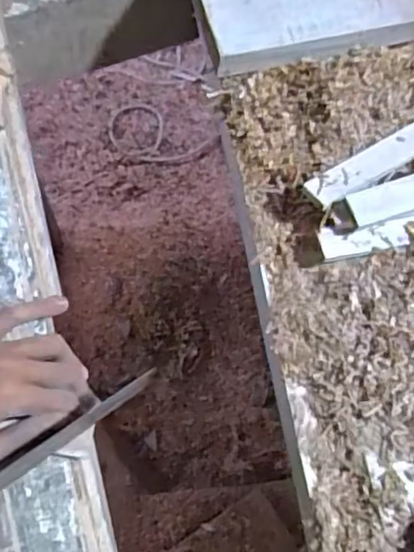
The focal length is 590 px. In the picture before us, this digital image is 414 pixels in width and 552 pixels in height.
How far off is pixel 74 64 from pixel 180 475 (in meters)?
0.54

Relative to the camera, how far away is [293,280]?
0.42 metres

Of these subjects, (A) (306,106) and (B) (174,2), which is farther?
(B) (174,2)

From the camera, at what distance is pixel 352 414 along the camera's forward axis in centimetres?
38.9

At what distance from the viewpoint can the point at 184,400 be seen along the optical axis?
2.651 feet

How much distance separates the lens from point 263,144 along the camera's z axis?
0.46 meters

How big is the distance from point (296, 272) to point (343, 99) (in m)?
0.13

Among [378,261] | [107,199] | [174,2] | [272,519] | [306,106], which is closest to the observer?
[378,261]

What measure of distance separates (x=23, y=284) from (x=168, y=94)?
2.704ft

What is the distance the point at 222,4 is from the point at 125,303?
0.47 metres

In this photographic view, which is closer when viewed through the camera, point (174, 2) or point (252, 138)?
point (252, 138)

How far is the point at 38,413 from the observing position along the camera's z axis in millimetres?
350

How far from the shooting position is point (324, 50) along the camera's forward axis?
0.47m

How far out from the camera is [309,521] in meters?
0.37

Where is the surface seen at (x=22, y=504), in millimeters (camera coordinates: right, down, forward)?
(-115, 143, 350)

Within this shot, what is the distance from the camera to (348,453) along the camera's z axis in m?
0.39

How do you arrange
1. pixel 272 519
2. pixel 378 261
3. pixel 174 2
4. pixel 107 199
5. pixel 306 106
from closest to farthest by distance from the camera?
pixel 378 261 → pixel 306 106 → pixel 174 2 → pixel 272 519 → pixel 107 199

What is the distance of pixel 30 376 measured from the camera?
0.35 meters

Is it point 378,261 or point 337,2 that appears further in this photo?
point 337,2

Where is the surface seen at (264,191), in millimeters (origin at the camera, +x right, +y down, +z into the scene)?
(41, -61, 450)

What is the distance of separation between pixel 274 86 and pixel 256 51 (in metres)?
0.03

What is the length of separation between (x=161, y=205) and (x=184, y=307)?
0.681 ft

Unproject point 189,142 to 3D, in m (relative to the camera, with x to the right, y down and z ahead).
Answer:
(-0.035, -0.242, 1.103)
